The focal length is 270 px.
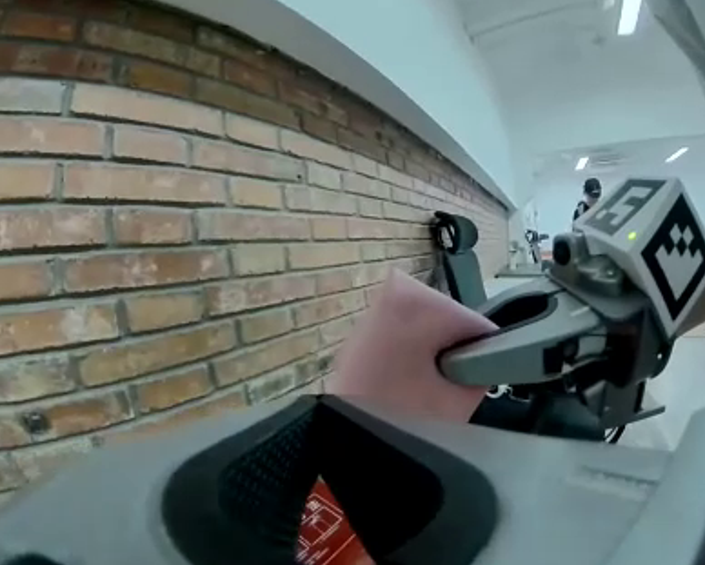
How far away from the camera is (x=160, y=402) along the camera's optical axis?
0.31 m

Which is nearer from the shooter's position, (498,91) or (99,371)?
(99,371)

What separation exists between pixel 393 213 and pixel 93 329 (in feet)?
2.57

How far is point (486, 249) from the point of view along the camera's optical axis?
2.01m

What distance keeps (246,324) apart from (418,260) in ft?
2.29

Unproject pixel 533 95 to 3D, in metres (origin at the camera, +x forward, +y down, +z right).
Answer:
(2.522, -2.079, 2.152)

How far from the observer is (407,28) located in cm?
67.9

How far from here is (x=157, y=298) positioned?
0.31m

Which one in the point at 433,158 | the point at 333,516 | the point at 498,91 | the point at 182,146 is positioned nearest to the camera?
the point at 182,146

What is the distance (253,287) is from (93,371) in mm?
270

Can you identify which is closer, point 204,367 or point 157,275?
point 157,275

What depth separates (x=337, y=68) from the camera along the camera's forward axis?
49.2 centimetres

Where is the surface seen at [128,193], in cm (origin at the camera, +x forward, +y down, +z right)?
(27.4, -11.6, -29.0)

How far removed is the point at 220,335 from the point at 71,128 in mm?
364

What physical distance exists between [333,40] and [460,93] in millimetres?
1000

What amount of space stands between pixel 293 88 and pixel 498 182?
5.925 feet

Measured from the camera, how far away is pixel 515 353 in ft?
0.52

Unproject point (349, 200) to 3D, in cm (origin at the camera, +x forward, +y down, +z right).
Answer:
(65.7, -20.1, -0.4)

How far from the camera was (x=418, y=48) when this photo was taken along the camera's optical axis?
735mm

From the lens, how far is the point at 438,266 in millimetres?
1143

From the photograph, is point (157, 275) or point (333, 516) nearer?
point (157, 275)

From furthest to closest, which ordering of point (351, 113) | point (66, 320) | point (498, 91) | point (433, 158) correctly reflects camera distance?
point (498, 91)
point (433, 158)
point (351, 113)
point (66, 320)

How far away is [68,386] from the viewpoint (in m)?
0.22
